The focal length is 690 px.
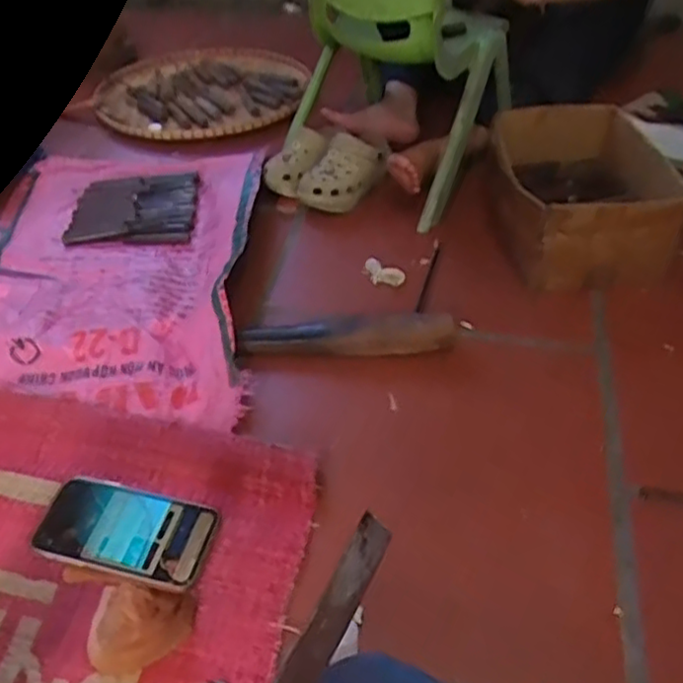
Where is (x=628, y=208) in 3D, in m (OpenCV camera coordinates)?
(0.388, -0.180, 0.936)

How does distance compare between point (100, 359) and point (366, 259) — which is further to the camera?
point (366, 259)

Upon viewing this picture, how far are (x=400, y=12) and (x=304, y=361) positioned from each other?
53.3 cm

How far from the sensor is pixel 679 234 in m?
1.05

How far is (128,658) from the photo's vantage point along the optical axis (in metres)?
0.68

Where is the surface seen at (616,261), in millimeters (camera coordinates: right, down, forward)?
(412, -121, 1037)

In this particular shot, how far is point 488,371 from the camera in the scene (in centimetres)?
92.3

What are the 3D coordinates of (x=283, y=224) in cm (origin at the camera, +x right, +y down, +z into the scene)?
(-10.1, -20.5, 121.2)

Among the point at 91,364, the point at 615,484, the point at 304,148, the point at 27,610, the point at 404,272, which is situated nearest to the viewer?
the point at 27,610

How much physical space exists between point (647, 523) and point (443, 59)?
0.77 meters

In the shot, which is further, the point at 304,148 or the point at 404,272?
the point at 304,148

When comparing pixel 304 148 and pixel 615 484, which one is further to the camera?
pixel 304 148

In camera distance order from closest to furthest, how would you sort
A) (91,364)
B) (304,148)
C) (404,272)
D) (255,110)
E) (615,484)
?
(615,484) < (91,364) < (404,272) < (304,148) < (255,110)

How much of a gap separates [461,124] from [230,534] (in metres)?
0.76

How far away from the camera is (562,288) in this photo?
1071 millimetres

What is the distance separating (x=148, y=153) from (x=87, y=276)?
1.266 feet

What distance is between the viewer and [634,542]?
2.539 ft

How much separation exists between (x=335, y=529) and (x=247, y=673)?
0.18m

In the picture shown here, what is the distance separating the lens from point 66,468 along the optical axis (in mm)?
842

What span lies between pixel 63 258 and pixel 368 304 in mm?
508

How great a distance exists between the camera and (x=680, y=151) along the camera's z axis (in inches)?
52.67

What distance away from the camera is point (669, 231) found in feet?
3.40

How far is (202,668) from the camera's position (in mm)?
682
